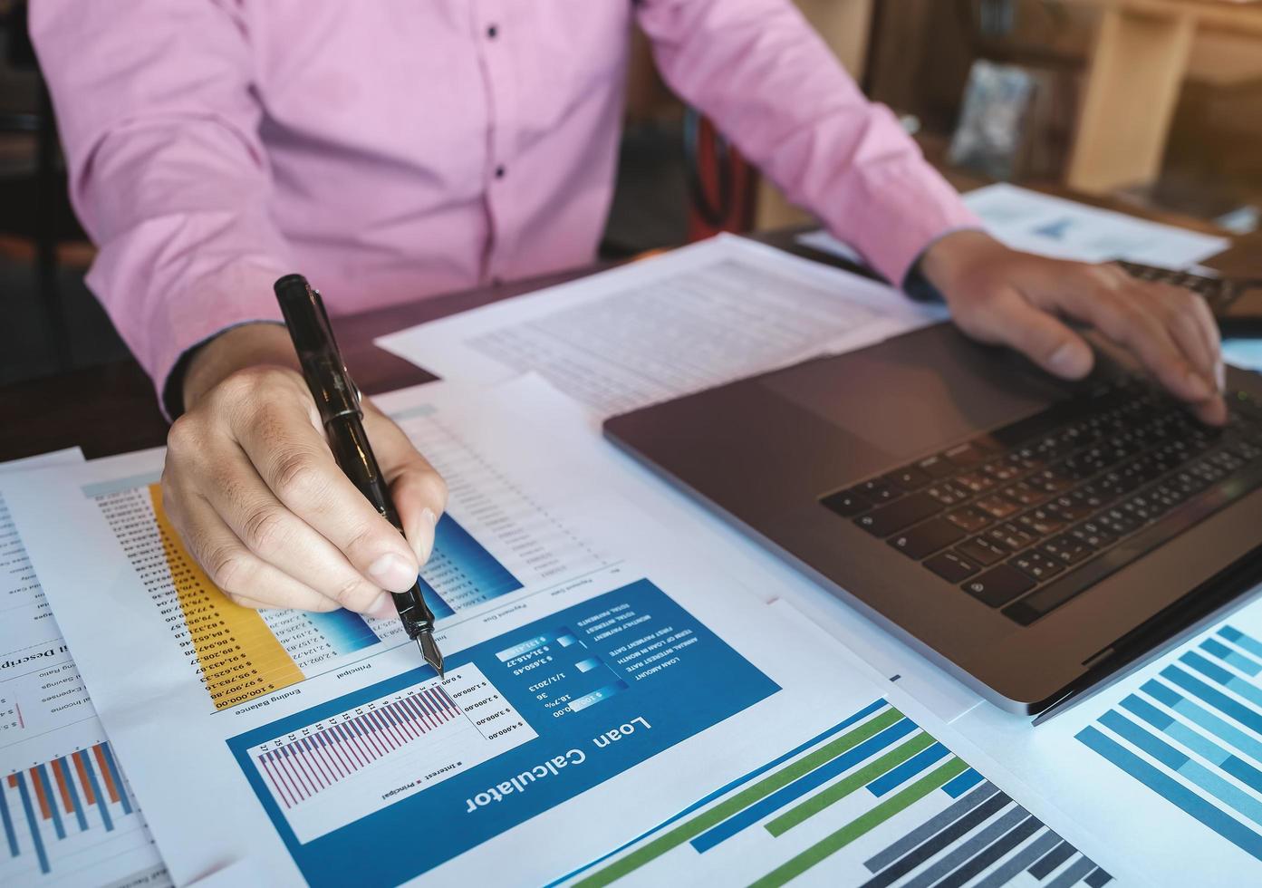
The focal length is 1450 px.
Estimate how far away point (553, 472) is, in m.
0.568
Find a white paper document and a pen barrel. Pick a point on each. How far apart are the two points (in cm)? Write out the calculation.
White paper document: pixel (665, 327), depth ~ 71.9 cm
Pen barrel: pixel (380, 498), depth ~ 48.2 cm
Difference in the image plane ~ 12.6 cm
Depth difference = 71.9 - 48.2 = 23.7 cm
Total distance = sqrt(difference in the image plane**2 + depth difference**2) = sqrt(12.6**2 + 23.7**2) = 26.8 cm
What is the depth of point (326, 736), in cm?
42.7
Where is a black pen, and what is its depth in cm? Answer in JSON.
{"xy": [350, 430], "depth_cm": 49.1}
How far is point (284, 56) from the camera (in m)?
0.757
